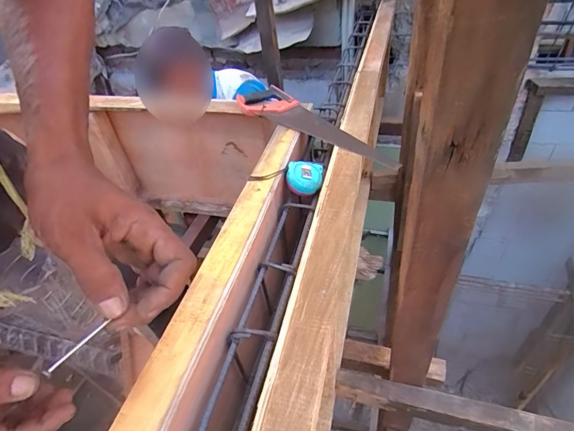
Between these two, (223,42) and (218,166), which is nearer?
(218,166)

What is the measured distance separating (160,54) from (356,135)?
4.956 feet

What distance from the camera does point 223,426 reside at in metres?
0.603

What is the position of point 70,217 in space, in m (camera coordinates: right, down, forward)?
(-0.140, 0.002, 0.236)

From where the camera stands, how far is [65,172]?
0.251 metres

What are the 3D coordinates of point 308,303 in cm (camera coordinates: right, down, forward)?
(3.3, 12.9, 53.3)

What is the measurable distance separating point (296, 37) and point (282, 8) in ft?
0.525

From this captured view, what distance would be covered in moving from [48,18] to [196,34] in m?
1.741

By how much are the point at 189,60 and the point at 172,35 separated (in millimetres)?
145

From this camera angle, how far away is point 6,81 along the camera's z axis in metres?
1.702

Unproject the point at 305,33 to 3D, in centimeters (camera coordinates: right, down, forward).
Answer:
(8.5, -81.5, 161.9)

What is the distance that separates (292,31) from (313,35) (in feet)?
0.710

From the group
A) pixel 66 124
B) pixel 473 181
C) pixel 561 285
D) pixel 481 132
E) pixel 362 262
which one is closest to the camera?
pixel 66 124

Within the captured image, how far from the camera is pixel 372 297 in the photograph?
2.248 meters

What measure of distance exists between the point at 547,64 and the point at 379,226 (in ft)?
4.151

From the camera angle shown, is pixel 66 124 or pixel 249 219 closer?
pixel 66 124

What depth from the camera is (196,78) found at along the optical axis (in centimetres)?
189.2

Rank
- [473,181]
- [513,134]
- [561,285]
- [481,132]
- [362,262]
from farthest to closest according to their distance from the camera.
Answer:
[561,285]
[513,134]
[362,262]
[473,181]
[481,132]

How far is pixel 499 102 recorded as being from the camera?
1.010 ft

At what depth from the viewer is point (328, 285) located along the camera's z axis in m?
0.549

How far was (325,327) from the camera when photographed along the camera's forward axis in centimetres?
50.0

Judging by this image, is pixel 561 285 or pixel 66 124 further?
pixel 561 285

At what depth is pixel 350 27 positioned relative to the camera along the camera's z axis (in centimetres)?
160.6
